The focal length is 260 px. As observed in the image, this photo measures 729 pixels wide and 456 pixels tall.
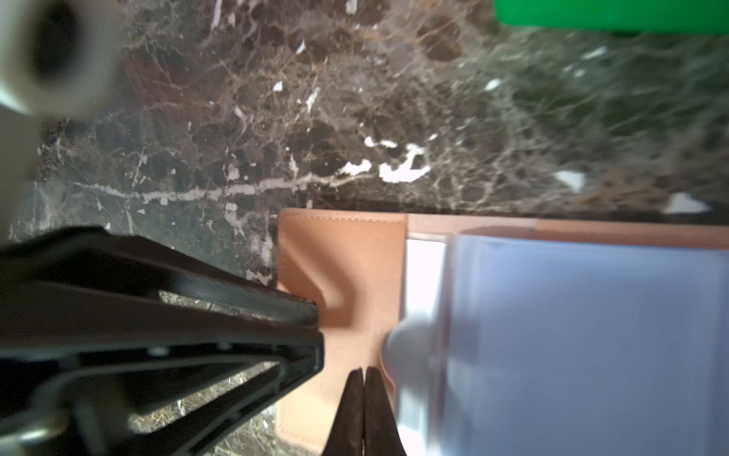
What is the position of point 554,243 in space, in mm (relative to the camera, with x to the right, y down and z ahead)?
(65, 2, 86)

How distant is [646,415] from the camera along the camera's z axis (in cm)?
7.8

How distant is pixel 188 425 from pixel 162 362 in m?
0.029

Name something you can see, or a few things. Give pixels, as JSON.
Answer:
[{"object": "green tray", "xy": [611, 12]}]

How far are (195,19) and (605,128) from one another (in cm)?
21.2

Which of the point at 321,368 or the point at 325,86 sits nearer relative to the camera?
the point at 321,368

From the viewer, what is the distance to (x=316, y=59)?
121 millimetres

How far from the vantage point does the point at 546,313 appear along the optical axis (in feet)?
0.286

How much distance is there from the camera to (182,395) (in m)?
0.104

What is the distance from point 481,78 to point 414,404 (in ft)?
0.401

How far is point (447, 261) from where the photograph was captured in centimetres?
9.9

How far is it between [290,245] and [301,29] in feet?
0.323

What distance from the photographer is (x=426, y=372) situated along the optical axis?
103 mm

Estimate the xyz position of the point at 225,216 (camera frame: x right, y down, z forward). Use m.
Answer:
(-0.080, -0.011, 0.150)

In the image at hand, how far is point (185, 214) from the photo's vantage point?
0.164m

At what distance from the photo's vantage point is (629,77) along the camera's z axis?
7.8 centimetres

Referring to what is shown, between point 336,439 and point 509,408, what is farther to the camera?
point 509,408

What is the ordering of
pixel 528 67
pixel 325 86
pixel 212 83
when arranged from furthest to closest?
pixel 212 83 > pixel 325 86 > pixel 528 67
